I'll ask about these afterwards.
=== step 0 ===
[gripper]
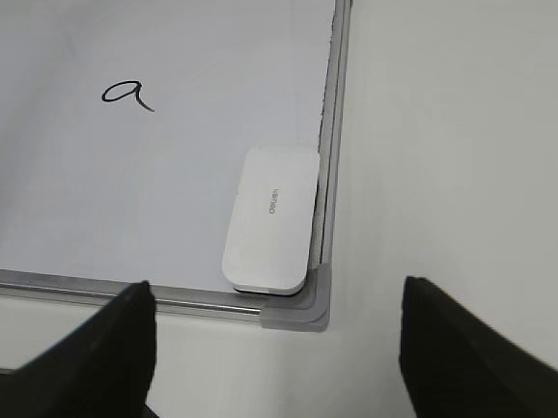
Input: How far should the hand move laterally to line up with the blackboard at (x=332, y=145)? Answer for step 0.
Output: 2.3 inches to the right
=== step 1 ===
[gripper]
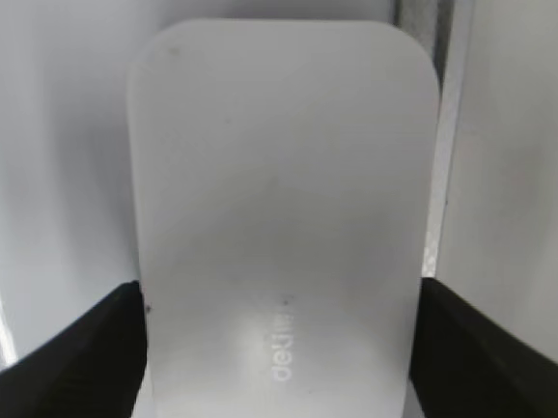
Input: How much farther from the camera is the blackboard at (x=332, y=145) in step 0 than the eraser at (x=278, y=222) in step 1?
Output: 13.2 inches
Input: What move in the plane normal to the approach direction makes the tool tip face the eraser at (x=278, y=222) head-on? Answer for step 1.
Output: 0.0 inches to the right, 1.2 inches up
